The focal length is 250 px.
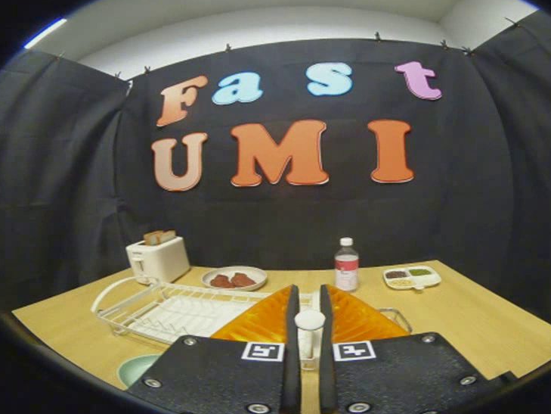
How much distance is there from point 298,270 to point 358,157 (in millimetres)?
491

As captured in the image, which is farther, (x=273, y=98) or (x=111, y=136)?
(x=111, y=136)

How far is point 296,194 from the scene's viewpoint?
0.82 metres

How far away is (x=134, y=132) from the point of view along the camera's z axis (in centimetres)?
98.1

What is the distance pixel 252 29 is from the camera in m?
0.89

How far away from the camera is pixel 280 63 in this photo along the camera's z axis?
2.708 feet

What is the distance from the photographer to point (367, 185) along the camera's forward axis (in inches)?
30.49

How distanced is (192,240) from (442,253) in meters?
0.94

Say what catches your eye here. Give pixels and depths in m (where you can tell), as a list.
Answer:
- table (477, 336): 0.270 m
- pale green plate (138, 368)
- white wire dish rack (166, 309)
- white spoon (309, 322)

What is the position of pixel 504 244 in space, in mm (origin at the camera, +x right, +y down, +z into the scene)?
(887, 177, 648)

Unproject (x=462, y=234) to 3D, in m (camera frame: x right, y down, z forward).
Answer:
(0.665, 0.118, 0.702)

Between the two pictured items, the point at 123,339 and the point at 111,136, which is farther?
the point at 111,136

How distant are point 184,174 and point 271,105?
0.45 metres

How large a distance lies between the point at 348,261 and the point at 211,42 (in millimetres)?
1245

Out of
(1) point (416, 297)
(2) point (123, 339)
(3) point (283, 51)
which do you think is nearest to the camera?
(2) point (123, 339)

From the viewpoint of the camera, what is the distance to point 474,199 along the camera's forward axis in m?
0.69

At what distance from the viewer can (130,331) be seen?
368 mm

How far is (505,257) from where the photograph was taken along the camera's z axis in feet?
2.12
